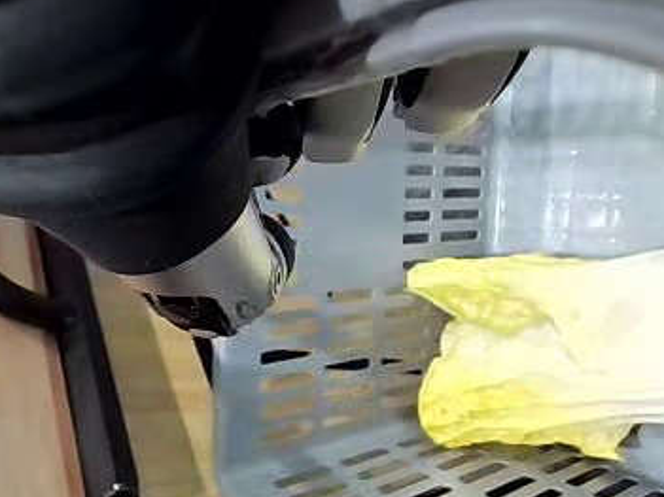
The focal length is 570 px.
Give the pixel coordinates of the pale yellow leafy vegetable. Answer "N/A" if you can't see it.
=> [632, 350]
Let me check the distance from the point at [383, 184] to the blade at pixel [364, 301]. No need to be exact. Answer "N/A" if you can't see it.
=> N/A
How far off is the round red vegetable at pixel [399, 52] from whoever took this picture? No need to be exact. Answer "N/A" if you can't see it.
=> N/A
